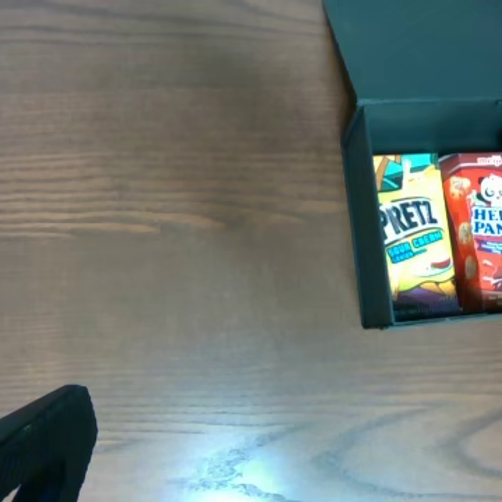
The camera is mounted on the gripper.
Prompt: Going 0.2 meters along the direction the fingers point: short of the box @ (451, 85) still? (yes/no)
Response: yes

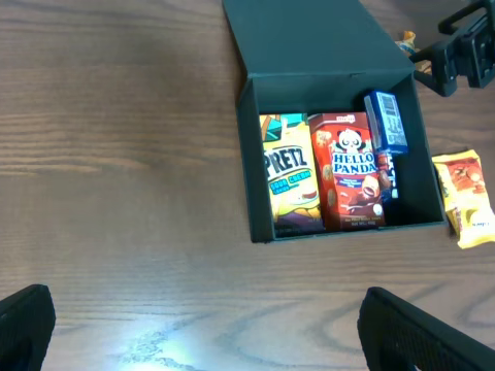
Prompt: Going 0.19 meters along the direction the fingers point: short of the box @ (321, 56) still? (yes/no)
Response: yes

